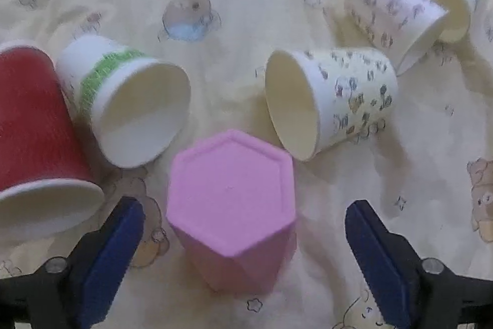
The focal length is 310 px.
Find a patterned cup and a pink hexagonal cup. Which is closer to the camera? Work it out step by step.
Patterned cup: at (323, 97), depth ≈ 15.7 cm
Pink hexagonal cup: at (231, 212), depth ≈ 10.5 cm
Comparison: 10.5 < 15.7
Closer: pink hexagonal cup
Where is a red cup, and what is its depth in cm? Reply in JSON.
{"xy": [37, 190], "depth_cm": 12.3}
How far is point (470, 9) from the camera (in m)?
0.192
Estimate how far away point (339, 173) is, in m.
0.202
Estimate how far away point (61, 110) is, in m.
0.171
